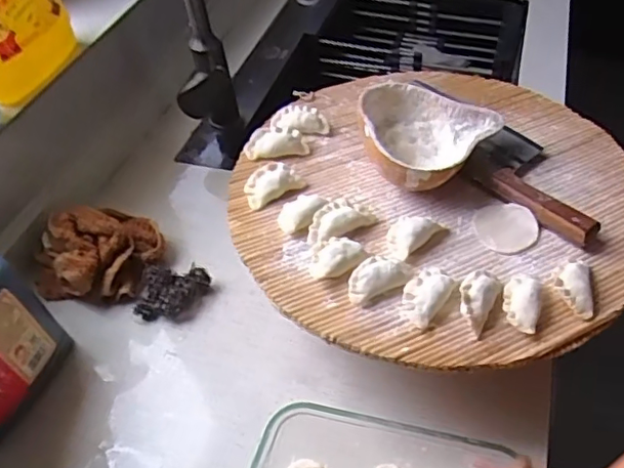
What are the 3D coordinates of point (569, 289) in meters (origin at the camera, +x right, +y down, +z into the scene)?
(0.220, 0.047, 0.456)

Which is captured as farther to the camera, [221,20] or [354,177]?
[221,20]

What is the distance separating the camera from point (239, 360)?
60.8 cm

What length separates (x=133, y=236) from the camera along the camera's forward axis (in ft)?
2.298

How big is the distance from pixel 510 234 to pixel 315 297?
0.195m

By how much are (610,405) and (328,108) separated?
1.049m

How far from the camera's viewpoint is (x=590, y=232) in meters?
0.493

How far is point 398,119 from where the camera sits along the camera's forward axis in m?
0.612

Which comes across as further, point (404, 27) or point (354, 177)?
point (404, 27)

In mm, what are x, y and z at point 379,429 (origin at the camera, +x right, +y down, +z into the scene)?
(66, 186, 526)

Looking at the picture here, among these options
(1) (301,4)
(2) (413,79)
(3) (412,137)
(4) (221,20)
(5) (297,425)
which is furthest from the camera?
(4) (221,20)

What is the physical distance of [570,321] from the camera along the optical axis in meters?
0.452

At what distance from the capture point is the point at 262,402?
1.868 feet

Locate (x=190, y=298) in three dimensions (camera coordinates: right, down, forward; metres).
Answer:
(-0.126, 0.071, 0.643)

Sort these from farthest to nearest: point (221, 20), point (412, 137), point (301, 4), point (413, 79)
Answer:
point (221, 20)
point (301, 4)
point (413, 79)
point (412, 137)

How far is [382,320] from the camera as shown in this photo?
0.474 m

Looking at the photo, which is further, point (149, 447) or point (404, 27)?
point (404, 27)

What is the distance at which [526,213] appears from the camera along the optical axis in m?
0.530

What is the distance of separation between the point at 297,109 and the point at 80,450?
0.408 metres

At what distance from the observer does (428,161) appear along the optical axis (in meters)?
0.586

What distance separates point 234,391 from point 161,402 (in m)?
0.070

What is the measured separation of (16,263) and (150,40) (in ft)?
1.176

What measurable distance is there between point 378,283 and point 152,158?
500mm
